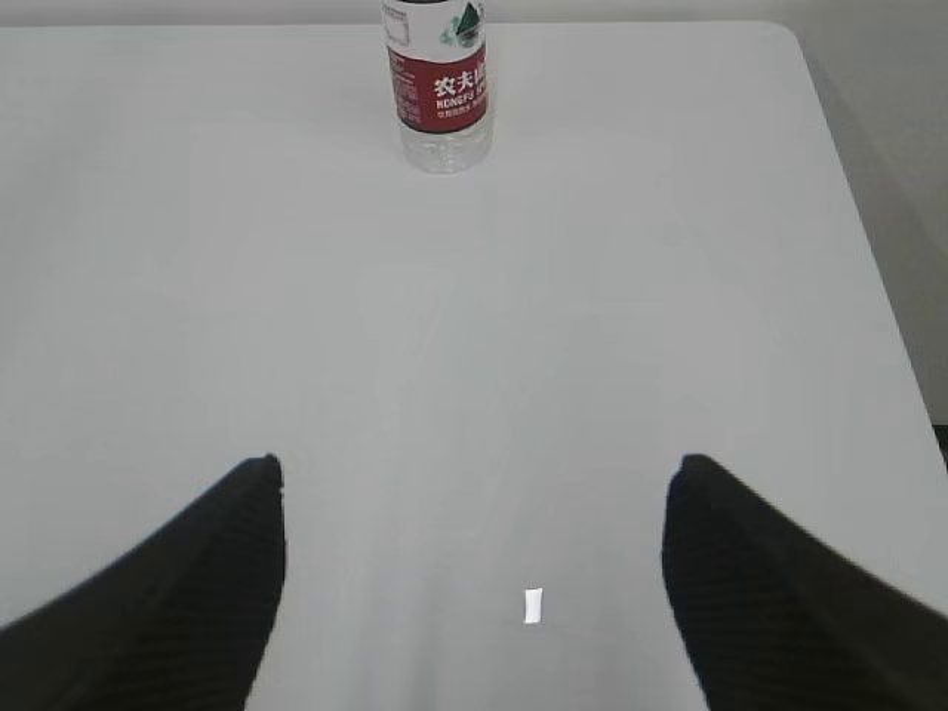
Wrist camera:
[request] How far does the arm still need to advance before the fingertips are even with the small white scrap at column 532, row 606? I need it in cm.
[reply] ~13.8 cm
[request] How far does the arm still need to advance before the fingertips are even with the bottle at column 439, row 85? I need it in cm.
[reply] ~37.1 cm
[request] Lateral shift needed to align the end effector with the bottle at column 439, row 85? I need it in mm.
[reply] 12 mm left
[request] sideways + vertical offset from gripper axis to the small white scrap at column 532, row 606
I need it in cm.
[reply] 2.9 cm right and 16.7 cm down
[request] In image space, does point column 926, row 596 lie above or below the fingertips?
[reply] below
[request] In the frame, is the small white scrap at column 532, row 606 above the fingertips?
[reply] no
